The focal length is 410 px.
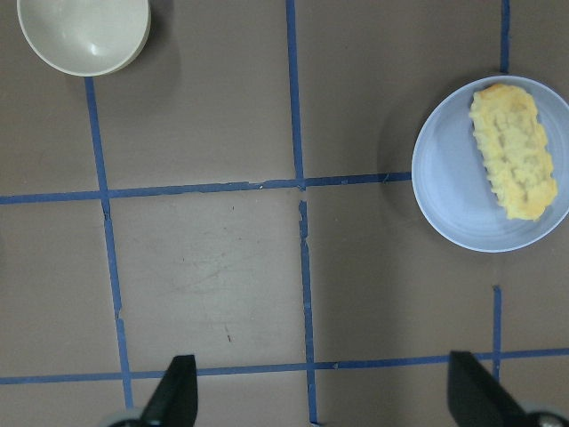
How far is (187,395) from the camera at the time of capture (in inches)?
5.23

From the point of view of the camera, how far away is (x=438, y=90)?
0.484 m

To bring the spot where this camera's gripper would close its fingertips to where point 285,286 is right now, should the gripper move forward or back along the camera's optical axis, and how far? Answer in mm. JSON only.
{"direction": "forward", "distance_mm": 361}

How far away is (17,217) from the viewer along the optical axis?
510mm

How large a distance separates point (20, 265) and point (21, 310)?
0.059 metres

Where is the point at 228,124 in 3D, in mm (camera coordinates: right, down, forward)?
(-70, -107, 491)

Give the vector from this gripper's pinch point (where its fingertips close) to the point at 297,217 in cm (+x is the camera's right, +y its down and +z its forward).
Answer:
(0.0, -5.5, 34.7)

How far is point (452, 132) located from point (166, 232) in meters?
0.365

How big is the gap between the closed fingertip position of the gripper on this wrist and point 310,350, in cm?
39.2

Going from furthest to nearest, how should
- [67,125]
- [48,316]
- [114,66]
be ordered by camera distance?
1. [48,316]
2. [67,125]
3. [114,66]

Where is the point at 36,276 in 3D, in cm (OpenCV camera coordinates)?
(-31.8, 7.7, 52.1)

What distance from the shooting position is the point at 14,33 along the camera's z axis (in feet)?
1.563

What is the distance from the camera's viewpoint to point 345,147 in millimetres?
494

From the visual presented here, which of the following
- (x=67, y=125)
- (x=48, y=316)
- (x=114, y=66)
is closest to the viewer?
(x=114, y=66)

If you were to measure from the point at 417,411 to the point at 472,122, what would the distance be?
14.81 inches

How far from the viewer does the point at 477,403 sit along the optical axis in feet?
0.401

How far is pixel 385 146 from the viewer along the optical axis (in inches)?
19.44

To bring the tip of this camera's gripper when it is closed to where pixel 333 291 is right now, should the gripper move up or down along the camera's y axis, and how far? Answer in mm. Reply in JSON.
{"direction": "down", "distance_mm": 39}

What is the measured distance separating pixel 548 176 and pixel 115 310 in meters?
0.543

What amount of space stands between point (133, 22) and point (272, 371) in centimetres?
45.5

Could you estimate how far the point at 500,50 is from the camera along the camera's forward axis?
0.476m

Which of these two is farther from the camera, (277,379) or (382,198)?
(277,379)

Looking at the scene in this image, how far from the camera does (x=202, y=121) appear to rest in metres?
0.490

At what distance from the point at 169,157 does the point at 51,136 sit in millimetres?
144

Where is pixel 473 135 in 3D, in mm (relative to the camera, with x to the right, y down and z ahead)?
(220, -94, 487)

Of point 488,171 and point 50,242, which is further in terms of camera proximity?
point 50,242
